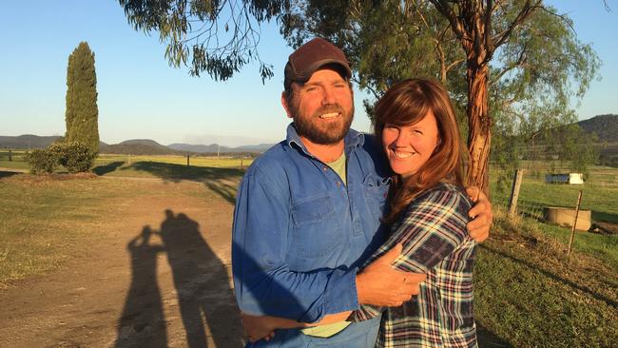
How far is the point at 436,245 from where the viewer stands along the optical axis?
1530 mm

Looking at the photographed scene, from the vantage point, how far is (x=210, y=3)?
9742mm

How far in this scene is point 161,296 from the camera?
5781mm

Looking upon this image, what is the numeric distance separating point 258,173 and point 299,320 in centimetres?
51

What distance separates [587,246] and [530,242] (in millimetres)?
2255

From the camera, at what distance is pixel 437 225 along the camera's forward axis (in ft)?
5.06

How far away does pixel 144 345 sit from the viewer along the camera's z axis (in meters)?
4.30

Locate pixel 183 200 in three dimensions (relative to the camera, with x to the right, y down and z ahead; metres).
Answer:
(-4.30, 0.89, 16.02)

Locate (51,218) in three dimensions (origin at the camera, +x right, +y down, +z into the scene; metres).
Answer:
(-6.10, 1.05, 11.12)

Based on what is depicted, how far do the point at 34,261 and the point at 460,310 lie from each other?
7.46 meters

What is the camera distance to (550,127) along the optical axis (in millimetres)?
17109

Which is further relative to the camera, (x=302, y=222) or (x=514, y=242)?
(x=514, y=242)

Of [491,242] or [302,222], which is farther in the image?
[491,242]

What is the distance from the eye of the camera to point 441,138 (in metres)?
1.79

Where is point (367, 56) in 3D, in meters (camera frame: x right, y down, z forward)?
(1.57, -3.15, 12.59)

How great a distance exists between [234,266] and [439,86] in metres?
1.01

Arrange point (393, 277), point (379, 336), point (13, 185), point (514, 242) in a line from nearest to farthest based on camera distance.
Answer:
point (393, 277)
point (379, 336)
point (514, 242)
point (13, 185)

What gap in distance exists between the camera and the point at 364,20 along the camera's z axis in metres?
12.4

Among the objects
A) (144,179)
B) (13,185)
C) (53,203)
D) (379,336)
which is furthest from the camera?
(144,179)

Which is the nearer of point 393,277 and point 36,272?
point 393,277

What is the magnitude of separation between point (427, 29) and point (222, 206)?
8145 millimetres

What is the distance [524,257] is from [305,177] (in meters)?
7.81

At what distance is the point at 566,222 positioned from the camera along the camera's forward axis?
1466cm
